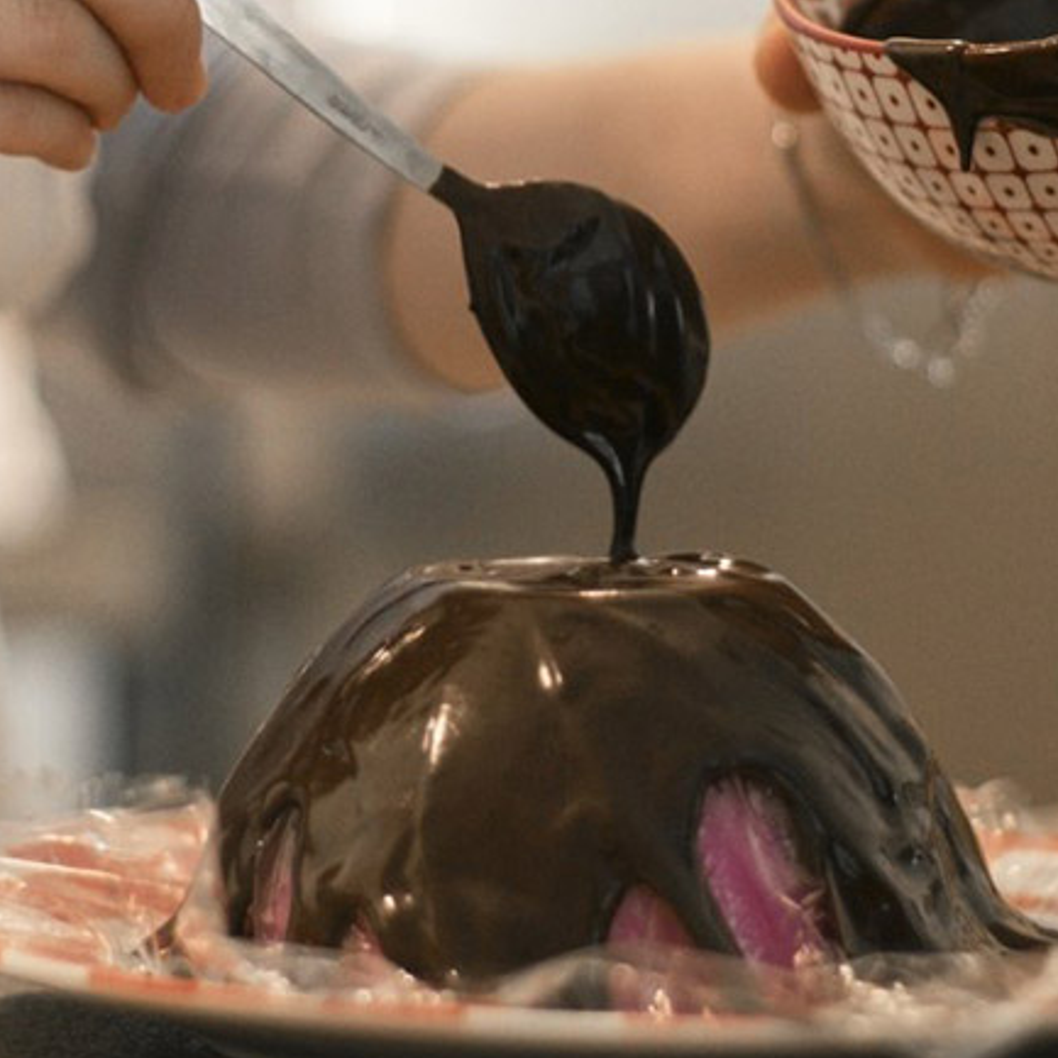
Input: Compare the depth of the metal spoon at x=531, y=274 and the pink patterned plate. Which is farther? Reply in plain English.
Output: The metal spoon sits farther back.
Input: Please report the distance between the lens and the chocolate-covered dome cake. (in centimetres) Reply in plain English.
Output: Somewhere near 63.8 centimetres.
